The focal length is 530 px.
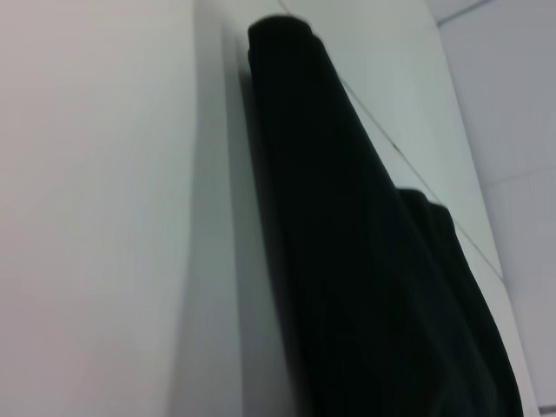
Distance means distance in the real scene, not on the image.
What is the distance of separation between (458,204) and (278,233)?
53.2cm

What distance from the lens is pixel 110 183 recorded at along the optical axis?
0.579ft

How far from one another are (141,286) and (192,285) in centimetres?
2.6

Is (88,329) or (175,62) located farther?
(175,62)

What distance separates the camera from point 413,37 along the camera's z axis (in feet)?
2.68

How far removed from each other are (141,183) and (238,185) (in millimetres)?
64

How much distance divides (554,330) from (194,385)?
80.7cm

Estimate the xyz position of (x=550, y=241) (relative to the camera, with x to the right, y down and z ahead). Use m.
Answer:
(0.457, 0.048, 0.879)

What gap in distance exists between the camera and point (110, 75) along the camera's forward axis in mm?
193

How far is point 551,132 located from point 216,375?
923 mm

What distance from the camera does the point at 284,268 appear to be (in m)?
0.26

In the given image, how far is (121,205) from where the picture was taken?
0.582 feet

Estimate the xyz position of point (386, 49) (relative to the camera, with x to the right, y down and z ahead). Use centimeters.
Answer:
(13.3, -19.0, 62.4)

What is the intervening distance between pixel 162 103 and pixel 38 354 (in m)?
0.11

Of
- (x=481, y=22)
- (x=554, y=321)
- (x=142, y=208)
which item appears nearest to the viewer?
(x=142, y=208)

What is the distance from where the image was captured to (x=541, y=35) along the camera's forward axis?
1004mm

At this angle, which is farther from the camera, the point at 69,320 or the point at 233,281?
the point at 233,281

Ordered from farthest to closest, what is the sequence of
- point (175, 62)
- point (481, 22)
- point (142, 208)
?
point (481, 22)
point (175, 62)
point (142, 208)

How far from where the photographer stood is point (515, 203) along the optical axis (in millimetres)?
934

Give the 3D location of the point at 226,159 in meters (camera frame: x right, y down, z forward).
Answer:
(-0.021, -0.024, 0.243)

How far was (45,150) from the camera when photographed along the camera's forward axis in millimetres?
158

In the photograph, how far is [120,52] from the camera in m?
0.20

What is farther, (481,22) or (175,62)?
(481,22)
